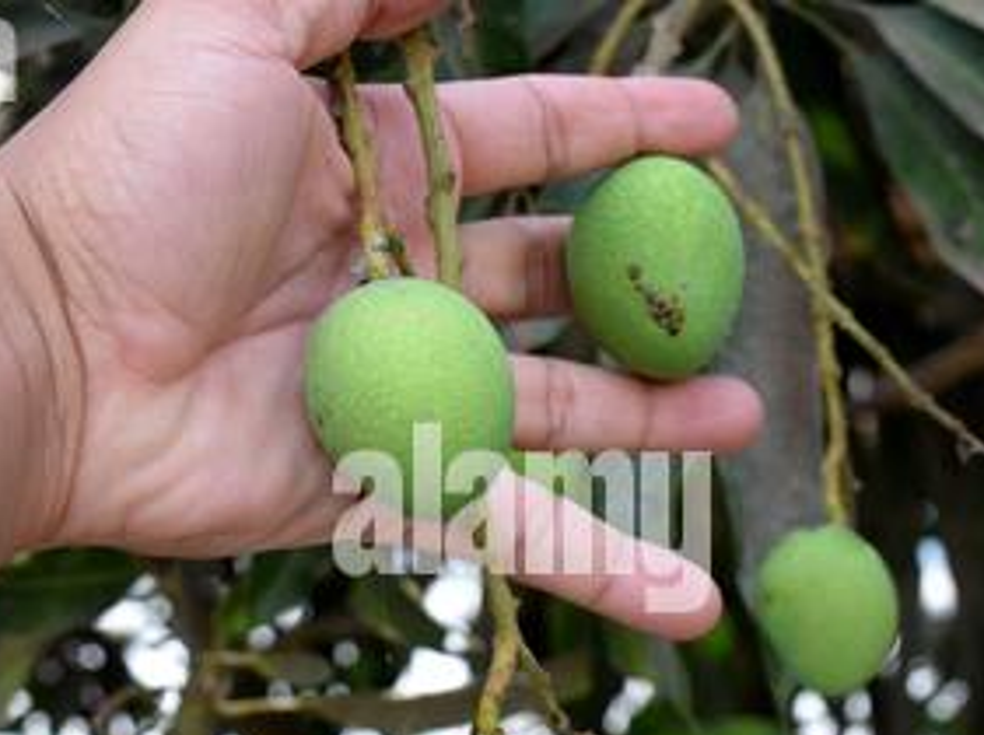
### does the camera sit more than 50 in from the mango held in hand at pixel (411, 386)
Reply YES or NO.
NO

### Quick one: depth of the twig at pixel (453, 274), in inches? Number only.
24

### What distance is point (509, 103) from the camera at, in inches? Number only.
29

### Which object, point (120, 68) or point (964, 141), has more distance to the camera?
point (964, 141)

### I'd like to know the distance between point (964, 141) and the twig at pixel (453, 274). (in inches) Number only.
9

